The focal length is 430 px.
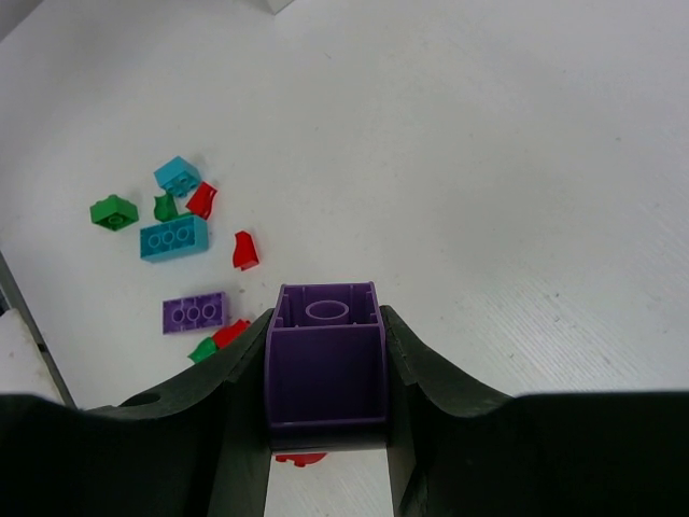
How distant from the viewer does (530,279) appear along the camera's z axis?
33.8 centimetres

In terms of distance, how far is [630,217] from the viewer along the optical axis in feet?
1.08

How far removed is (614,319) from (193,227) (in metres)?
0.37

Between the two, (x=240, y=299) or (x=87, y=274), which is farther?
(x=87, y=274)

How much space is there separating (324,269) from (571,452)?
14.00 inches

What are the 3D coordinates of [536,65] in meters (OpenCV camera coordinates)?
(0.169, -0.175, 0.375)

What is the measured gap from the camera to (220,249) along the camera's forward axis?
1.370 ft

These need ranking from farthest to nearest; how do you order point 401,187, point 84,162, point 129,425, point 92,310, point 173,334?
point 84,162 → point 92,310 → point 173,334 → point 401,187 → point 129,425

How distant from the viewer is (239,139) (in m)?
0.44

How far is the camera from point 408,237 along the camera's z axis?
1.217 ft

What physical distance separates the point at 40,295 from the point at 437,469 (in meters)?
0.54

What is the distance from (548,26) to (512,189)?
159mm

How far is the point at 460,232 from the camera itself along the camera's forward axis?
0.36 metres

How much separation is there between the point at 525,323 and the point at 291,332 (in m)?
0.27

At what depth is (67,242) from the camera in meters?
0.47

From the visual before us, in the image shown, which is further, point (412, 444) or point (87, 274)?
point (87, 274)

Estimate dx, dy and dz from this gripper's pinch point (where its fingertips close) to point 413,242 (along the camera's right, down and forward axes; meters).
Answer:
(0.063, -0.035, 0.220)

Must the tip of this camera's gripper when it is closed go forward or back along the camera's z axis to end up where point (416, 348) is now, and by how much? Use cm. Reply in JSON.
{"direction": "back", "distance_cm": 4.7}

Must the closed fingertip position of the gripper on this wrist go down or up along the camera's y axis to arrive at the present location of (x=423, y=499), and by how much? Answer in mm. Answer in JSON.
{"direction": "down", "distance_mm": 21}

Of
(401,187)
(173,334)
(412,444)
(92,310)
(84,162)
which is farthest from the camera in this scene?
(84,162)

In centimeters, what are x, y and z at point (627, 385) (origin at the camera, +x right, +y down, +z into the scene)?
(20.4, 9.0, 30.6)

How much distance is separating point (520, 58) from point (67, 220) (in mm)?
503

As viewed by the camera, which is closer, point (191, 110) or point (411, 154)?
point (411, 154)

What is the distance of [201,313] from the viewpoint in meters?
0.39

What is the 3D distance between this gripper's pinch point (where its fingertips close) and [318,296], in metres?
0.009

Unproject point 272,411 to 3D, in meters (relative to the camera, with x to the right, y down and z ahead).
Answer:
(-0.019, 0.039, 0.111)

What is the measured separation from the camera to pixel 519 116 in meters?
0.37
